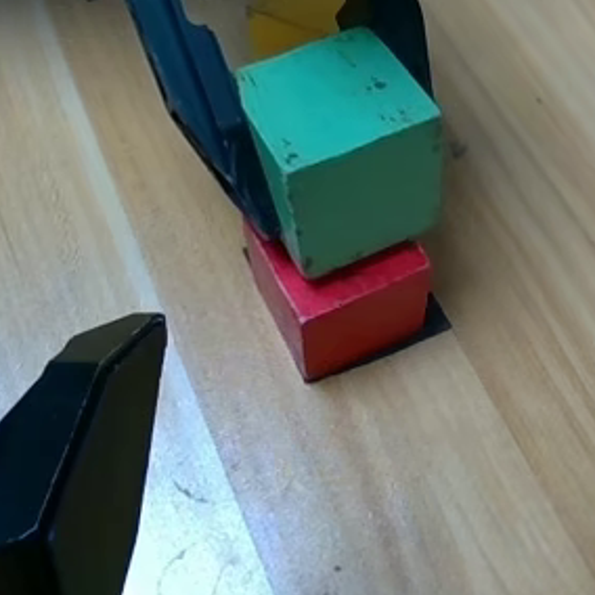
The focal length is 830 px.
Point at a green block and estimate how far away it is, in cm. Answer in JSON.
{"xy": [344, 122], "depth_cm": 19.4}
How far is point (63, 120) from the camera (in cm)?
29.6
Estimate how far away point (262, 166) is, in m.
0.206
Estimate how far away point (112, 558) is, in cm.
10.1
